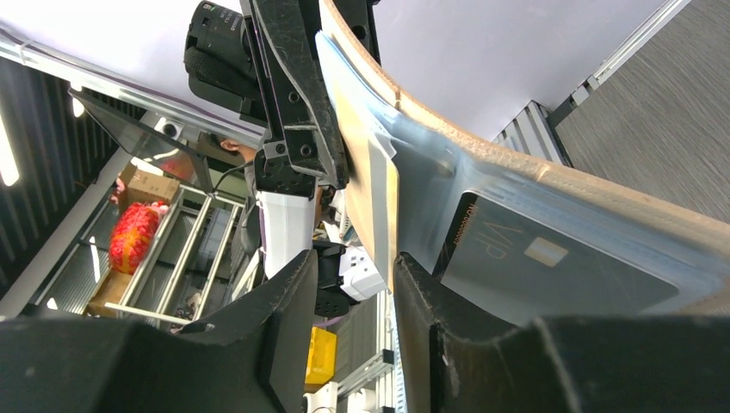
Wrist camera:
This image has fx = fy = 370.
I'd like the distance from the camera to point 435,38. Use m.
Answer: 0.581 m
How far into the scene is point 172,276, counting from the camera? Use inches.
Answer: 139.3 in
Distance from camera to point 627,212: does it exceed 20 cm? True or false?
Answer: false
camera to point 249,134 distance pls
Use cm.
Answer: 70.9 cm
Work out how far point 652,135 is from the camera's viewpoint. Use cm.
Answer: 42.6 cm
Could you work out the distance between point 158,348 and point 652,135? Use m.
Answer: 0.539 m
